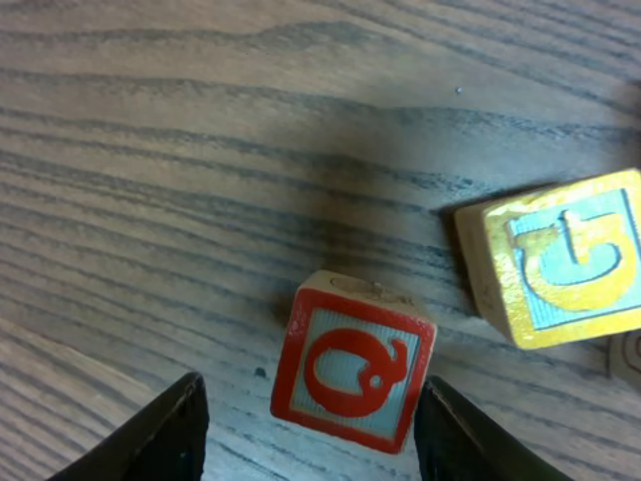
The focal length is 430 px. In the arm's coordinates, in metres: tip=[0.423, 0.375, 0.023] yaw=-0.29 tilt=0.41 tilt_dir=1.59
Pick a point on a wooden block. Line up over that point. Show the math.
Wooden block: pixel (358, 342)
Spot straight below the gripper: (307, 397)
Offset right in the image ≈ 0.011 m
Offset up in the image ≈ 0.015 m
Image right, in the arm's axes = (cos(yaw), sin(yaw)) = (cos(-0.29), sin(-0.29)) = (0.958, -0.286)
Image up, in the arm's axes = (-sin(yaw), cos(yaw)) = (0.286, 0.958)
Move = offset right × image right + offset up × image up = 0.011 × (0.958, -0.286) + 0.015 × (0.286, 0.958) = (0.015, 0.011) m
Target = tip + move = (0.423, 0.375) + (0.015, 0.011) = (0.438, 0.386) m
Length of the move = √(0.015² + 0.011²) = 0.019 m
Lined up already (within 0.02 m)? 0.019 < 0.02, so yes
